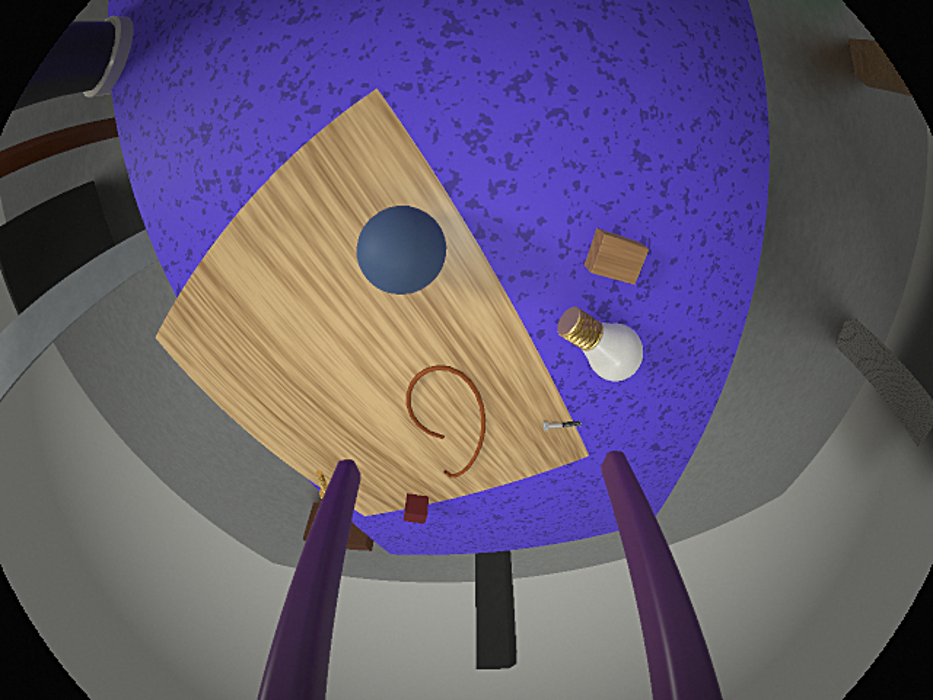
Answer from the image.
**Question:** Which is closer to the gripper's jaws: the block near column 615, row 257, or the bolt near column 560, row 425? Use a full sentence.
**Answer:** Between the block near column 615, row 257 and the bolt near column 560, row 425, the closer to the fingers is the block.

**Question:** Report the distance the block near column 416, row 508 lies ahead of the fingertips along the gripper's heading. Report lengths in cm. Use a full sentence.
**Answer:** Only counting the approach direction, the block near column 416, row 508 is forward of the fingertip plane by 13 cm.

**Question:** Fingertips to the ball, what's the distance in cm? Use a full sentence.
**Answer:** The separation between the fingertips and the ball measures 12 cm.

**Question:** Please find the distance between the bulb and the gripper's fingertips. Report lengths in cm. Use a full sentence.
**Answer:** The separation between the fingertips and the bulb measures 16 cm.

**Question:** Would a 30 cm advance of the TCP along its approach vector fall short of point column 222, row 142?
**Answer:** No.

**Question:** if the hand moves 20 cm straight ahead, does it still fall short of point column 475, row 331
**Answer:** No.

